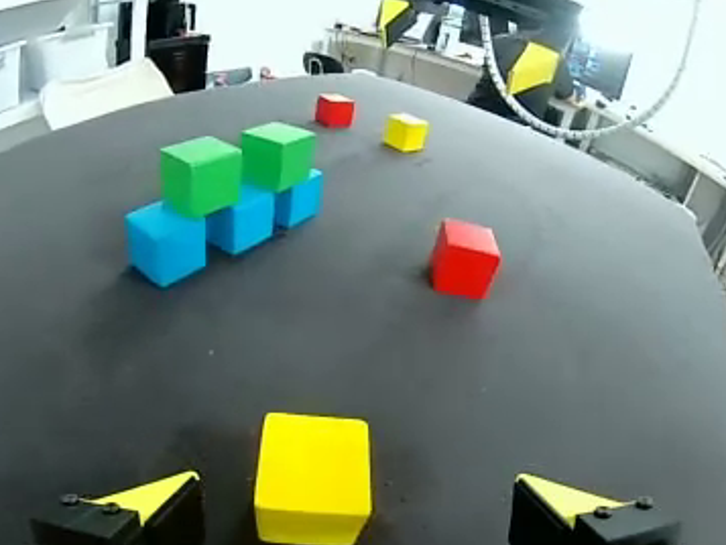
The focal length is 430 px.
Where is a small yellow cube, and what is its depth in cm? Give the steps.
Location: (314, 472)
Edges: (255, 477), (371, 485)
Span in pixels = √((371 - 255)² + (485 - 477)²) = 116 px
Real span ≈ 3.1 cm
Distance from the camera = focal length · real span / span in pixels = 430 · 3.1 / 116 = 11.5 cm
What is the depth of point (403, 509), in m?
0.135
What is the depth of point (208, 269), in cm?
21.3
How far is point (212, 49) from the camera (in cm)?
196.8
